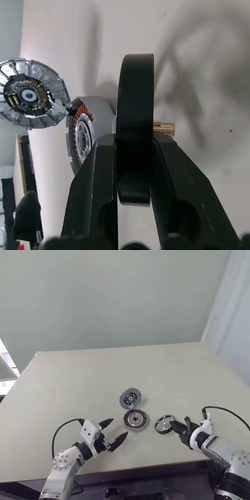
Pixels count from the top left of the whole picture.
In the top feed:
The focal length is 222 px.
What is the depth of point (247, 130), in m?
0.106
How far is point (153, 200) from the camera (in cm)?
8.4
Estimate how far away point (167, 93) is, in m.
0.154
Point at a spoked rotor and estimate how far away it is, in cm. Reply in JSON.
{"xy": [135, 143], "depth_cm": 8.6}
